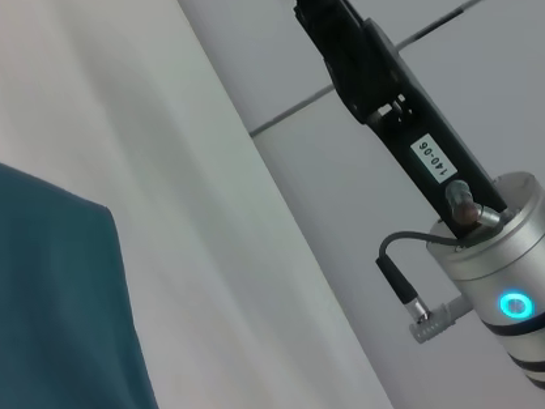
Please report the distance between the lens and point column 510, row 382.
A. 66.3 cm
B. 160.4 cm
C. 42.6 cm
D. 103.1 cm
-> A
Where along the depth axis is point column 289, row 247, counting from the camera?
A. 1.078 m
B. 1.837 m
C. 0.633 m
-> C
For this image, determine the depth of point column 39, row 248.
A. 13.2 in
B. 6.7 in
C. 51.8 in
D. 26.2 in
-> A
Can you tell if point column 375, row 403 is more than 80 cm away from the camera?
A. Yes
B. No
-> B
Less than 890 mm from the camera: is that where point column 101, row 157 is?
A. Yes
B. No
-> A
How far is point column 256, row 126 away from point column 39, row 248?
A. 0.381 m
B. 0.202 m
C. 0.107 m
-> A
